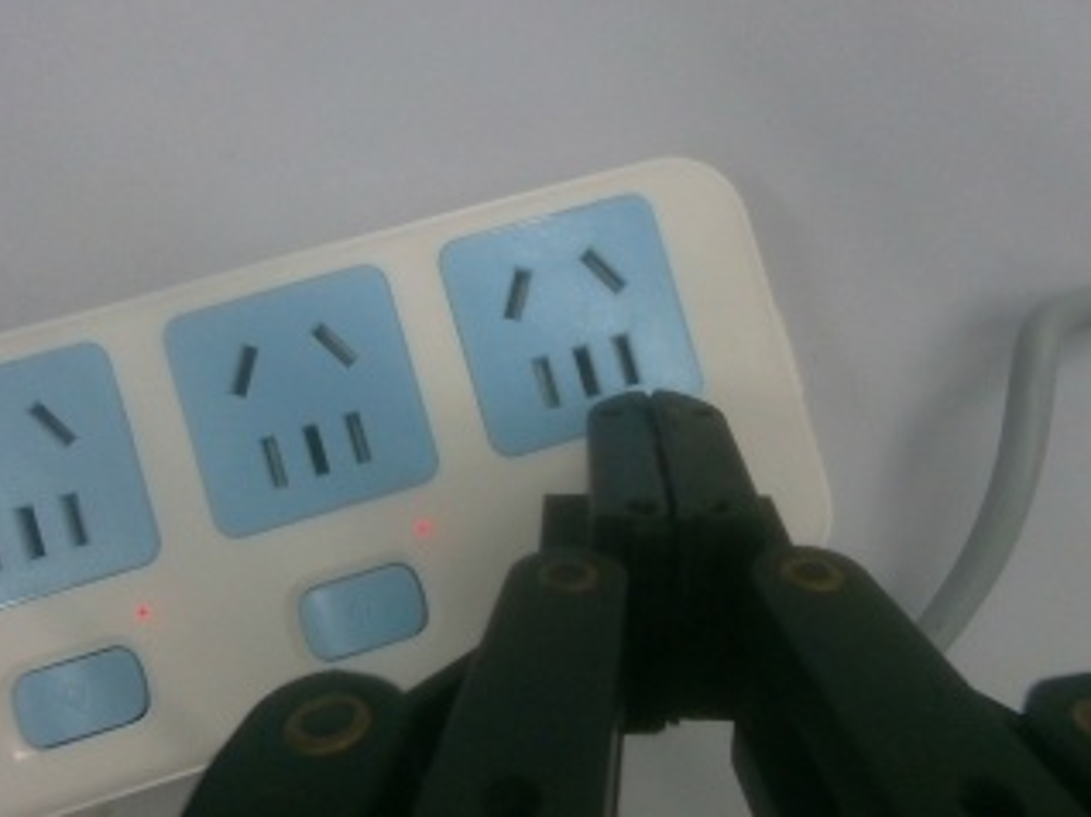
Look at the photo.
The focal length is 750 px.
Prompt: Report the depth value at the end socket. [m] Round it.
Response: 0.12

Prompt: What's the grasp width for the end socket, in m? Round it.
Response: 0.03

